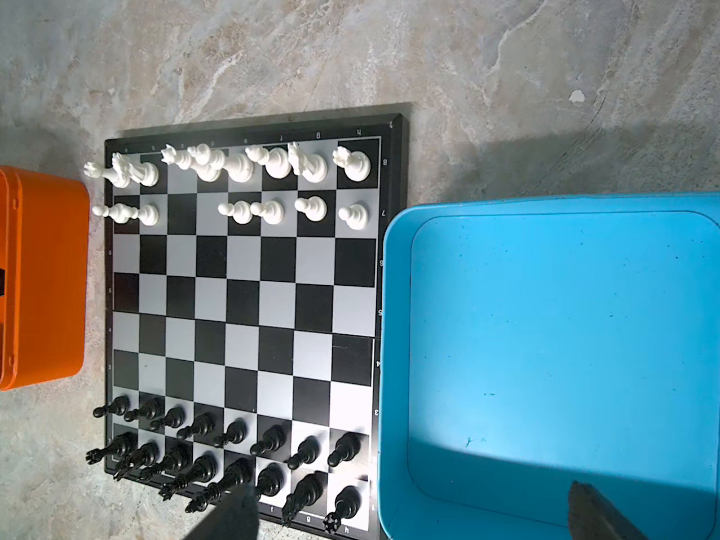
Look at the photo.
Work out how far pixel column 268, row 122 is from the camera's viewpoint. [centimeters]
Looks like 32.2 cm.
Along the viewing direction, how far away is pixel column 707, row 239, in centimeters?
It's roughly 18.9 cm from the lens.
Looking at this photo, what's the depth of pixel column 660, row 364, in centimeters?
Depth: 19.7 cm.
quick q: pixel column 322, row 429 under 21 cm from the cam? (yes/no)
no
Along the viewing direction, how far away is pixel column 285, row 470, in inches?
It's roughly 11.5 in from the lens.
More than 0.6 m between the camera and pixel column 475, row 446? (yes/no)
no
